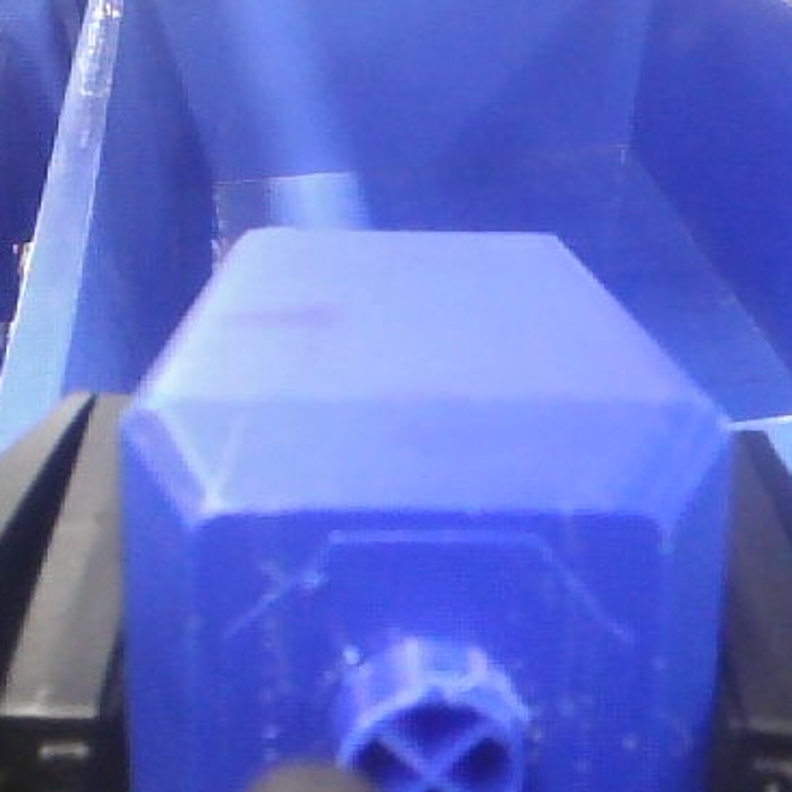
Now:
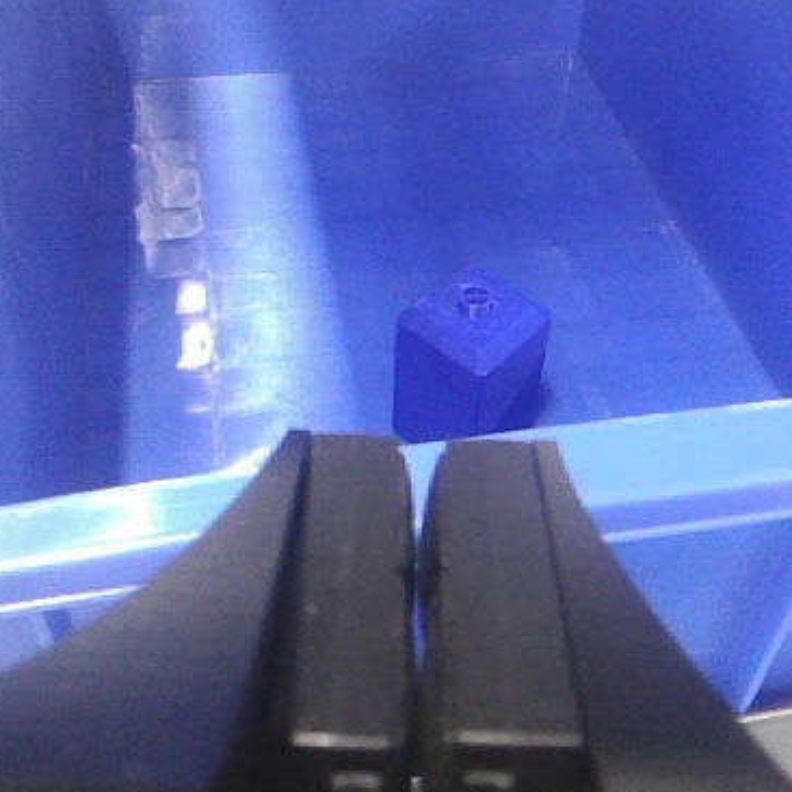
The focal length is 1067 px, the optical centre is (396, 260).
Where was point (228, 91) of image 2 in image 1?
[301, 189]
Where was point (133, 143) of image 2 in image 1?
[212, 239]
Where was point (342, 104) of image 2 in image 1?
[409, 198]
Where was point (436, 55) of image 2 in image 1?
[495, 151]
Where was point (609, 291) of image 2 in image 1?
[674, 360]
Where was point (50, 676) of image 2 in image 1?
on the gripper
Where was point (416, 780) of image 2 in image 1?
moved
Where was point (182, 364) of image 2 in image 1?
hidden
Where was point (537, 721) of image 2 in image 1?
on the gripper
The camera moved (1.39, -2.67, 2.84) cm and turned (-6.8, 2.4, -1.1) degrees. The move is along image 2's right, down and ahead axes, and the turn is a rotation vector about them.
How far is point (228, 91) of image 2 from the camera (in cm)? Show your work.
Same point in image 1: (301, 189)
Lens distortion: small
Without the rotation = (301, 189) rotated by (6.8, -2.4, 1.1) degrees = (257, 57)
Shift in y = 57 - 91 = -34 px
Pixels from centre = 57 - 260 = -203 px
Depth = (focal length * move down - pixels from centre * move ahead) / shift = (1067 * (-2.67) - (-203) * 2.84) / (-34) = (-2848.89 - (-576.52)) / (-34) = -2272.37 / (-34) = 66.8 cm
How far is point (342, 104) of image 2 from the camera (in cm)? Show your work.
Same point in image 1: (409, 198)
Lens distortion: small
Without the rotation = (409, 198) rotated by (6.8, -2.4, 1.1) degrees = (367, 69)
Shift in y = 69 - 104 = -35 px
Pixels from centre = 69 - 260 = -191 px
Depth = (focal length * move down - pixels from centre * move ahead) / shift = (1067 * (-2.67) - (-191) * 2.84) / (-35) = (-2848.89 - (-542.44)) / (-35) = -2306.45 / (-35) = 65.9 cm
